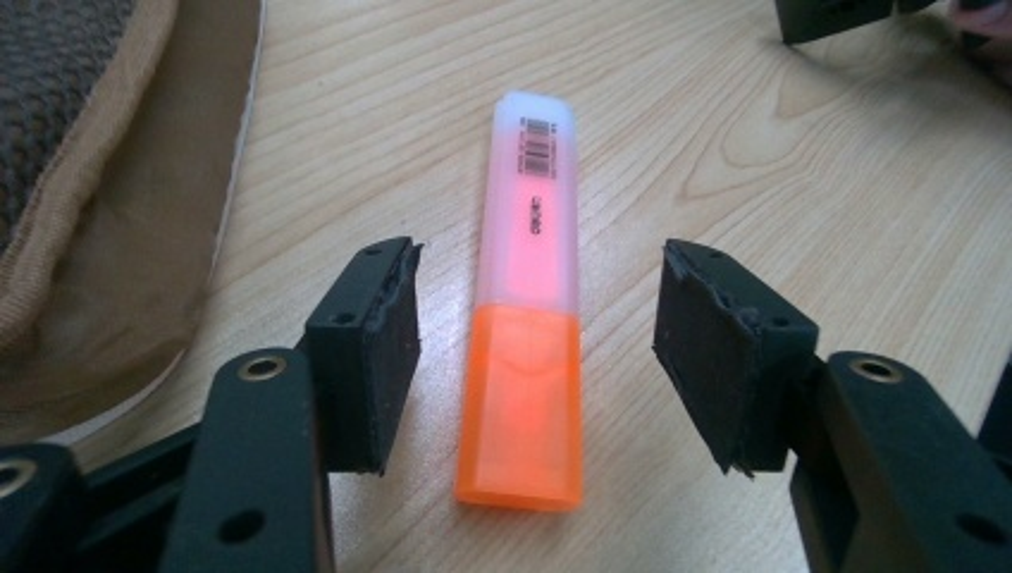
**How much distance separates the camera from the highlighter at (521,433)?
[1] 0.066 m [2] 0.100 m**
2

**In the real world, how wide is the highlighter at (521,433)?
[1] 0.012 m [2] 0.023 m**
2

